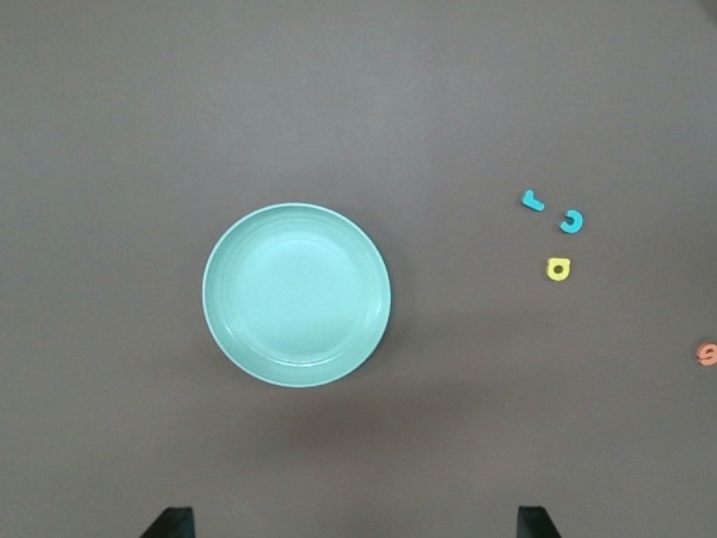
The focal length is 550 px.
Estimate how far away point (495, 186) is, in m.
0.592
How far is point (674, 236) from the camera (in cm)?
61.4
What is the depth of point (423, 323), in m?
0.617
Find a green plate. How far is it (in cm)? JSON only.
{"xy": [295, 277], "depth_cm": 59.4}
